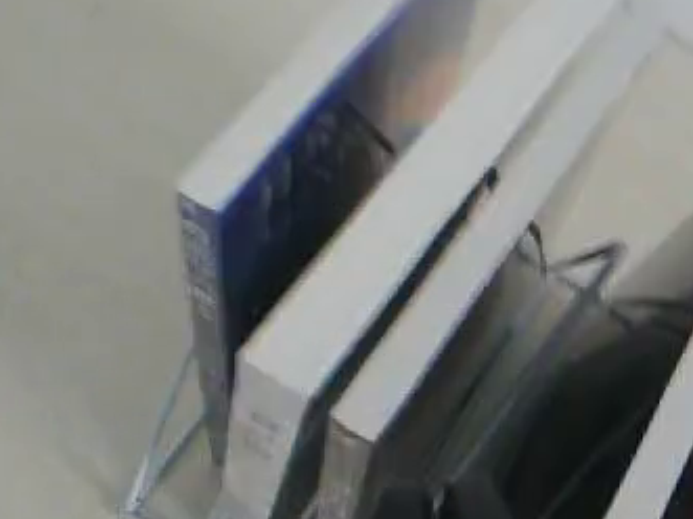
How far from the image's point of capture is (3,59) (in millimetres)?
477

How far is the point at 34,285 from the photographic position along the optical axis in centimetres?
43.1

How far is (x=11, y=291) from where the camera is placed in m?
0.429

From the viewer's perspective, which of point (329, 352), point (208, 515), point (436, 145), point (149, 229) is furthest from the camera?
point (149, 229)

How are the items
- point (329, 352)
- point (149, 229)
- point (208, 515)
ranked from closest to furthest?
point (329, 352)
point (208, 515)
point (149, 229)

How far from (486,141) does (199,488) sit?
219mm

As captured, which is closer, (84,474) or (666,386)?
(666,386)

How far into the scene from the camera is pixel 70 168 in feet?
1.499

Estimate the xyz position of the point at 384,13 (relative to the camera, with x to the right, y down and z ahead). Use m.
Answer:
(0.009, -0.060, 0.251)

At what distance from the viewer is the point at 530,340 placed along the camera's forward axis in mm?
444

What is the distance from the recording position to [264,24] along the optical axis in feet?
1.661

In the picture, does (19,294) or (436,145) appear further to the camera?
(19,294)

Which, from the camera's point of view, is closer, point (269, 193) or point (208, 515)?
point (269, 193)

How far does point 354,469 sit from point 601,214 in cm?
29.7

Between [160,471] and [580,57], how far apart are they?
0.235m

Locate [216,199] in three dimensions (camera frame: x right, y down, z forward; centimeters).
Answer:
(-2.7, -1.3, 22.2)

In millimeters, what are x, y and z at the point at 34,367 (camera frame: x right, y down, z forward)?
(-120, 42, 417)

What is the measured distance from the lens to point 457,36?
1.063 feet

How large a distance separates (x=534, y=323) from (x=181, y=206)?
25.4 cm

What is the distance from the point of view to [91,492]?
0.398m

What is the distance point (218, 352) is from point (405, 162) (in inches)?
3.25

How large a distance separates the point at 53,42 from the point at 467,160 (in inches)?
11.96

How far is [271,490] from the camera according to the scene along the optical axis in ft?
0.907
